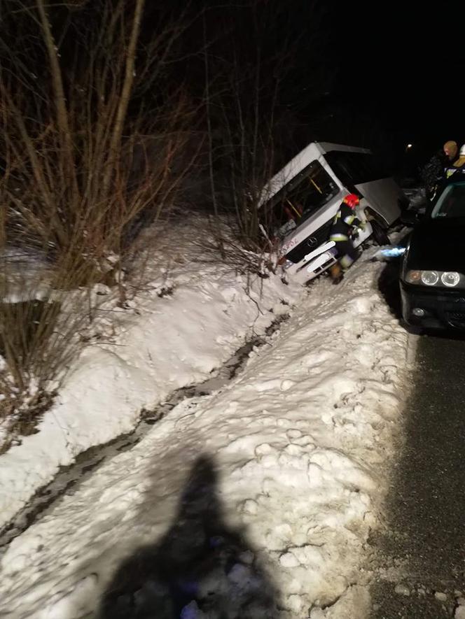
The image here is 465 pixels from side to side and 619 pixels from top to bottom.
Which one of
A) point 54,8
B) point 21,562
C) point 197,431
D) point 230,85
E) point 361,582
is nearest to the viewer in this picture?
point 361,582

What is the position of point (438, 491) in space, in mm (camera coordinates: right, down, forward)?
(1398, 1238, 3143)

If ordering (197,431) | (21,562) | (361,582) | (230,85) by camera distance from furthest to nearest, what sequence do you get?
1. (230,85)
2. (197,431)
3. (21,562)
4. (361,582)

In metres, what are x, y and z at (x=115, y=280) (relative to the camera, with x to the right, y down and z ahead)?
(-1.56, -0.39, 6.13)

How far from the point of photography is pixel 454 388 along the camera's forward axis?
4.22 m

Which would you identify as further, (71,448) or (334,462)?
(71,448)

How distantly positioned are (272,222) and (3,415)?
541 centimetres

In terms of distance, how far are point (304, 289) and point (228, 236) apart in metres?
1.87

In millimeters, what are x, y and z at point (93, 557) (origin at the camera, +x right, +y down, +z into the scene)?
(-894, 1598, 2971)

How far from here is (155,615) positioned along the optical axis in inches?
98.3

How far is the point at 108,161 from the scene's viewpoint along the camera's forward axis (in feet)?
18.1

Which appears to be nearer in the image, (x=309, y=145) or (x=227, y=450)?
(x=227, y=450)

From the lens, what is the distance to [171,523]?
307 cm

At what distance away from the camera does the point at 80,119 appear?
5.66 meters

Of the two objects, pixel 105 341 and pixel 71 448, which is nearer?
pixel 71 448

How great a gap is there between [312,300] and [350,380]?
3.13 meters

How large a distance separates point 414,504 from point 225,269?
5.23 m

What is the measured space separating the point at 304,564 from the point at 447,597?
0.77 m

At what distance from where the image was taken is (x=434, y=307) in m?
4.38

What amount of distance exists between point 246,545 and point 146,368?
2730 millimetres

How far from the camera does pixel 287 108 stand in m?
15.5

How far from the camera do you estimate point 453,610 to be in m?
2.42

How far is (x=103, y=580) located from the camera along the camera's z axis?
2.76 metres
